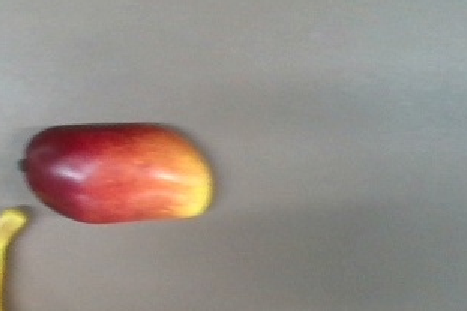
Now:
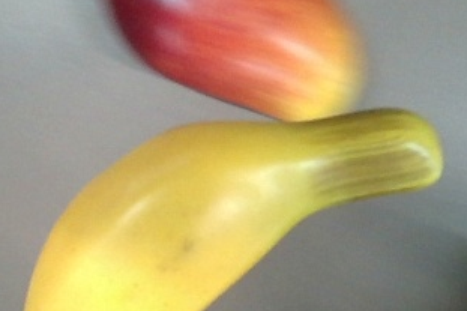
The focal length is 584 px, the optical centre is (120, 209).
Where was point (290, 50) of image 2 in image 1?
[162, 178]
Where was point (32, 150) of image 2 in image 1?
[23, 298]
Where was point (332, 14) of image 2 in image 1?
[178, 144]
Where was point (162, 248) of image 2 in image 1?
out of view
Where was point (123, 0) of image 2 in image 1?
[46, 188]
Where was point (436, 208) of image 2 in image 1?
[305, 223]
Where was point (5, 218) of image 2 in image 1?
out of view
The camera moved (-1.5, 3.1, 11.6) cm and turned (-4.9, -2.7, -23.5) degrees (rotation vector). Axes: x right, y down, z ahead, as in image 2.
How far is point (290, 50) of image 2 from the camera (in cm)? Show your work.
Match in image 1: (162, 178)
Lens distortion: small
Without the rotation = (162, 178) rotated by (4.9, 2.7, 23.5) degrees = (209, 154)
Parallax in y = 154 - 50 = 104 px
Pixels from centre = 154 - 209 = -55 px
Depth = (focal length * move down - pixels from centre * move ahead) / parallax = (584 * 3.1 - (-55) * 11.6) / 104 = (1810.4 - (-638)) / 104 = 2448.4 / 104 = 23.5 cm
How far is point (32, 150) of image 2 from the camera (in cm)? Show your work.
Match in image 1: (23, 298)
Lens distortion: small
Without the rotation = (23, 298) rotated by (4.9, 2.7, 23.5) degrees = (34, 209)
Parallax in y = 209 - 150 = 59 px
Pixels from centre = 209 - 209 = 0 px
Depth = (focal length * move down - pixels from centre * move ahead) / parallax = (584 * 3.1 - 0 * 11.6) / 59 = (1810.4 - 0) / 59 = 1810.4 / 59 = 30.7 cm
